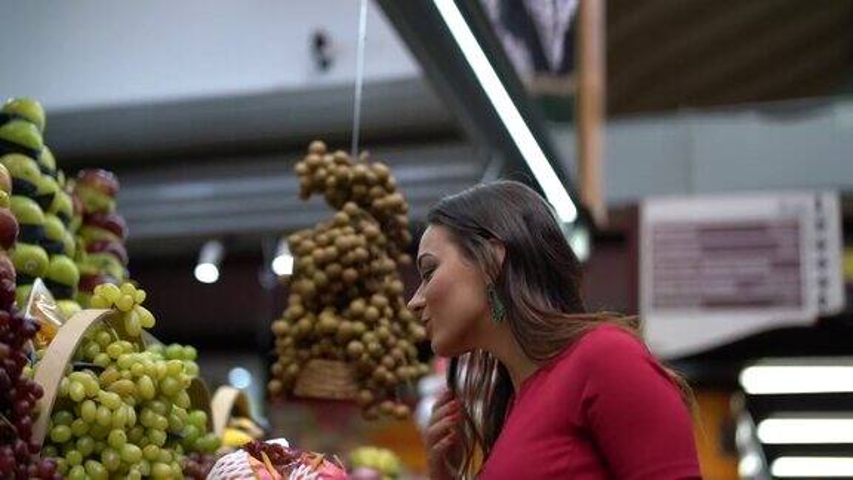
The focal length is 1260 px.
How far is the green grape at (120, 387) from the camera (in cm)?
177.3
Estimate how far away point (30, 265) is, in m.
2.193
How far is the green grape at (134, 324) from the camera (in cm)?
195.0
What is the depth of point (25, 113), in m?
2.330
